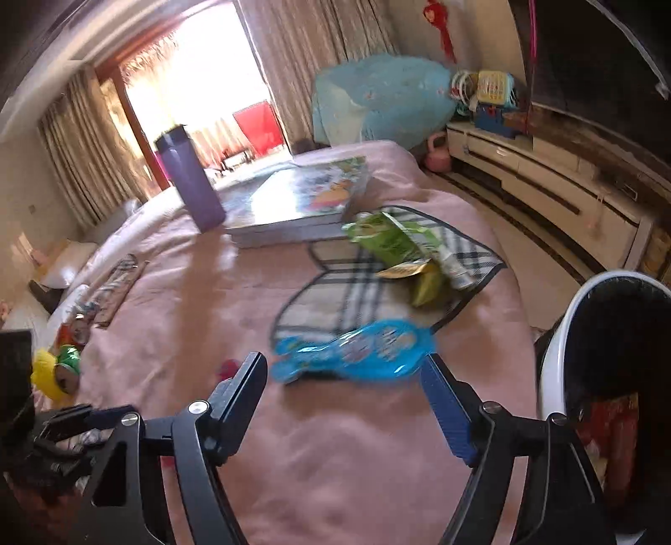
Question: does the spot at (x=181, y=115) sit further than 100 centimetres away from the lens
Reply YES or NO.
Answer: YES

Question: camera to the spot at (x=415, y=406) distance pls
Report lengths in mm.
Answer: About 136 millimetres.

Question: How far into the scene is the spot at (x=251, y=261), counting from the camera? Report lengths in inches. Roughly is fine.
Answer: I'd say 12 inches.

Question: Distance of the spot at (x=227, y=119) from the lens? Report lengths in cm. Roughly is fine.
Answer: 261 centimetres from the camera.

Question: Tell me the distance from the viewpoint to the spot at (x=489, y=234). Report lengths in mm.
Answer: Looks like 222 millimetres.

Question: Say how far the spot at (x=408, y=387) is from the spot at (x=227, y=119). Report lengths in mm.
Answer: I'd say 3661 millimetres.

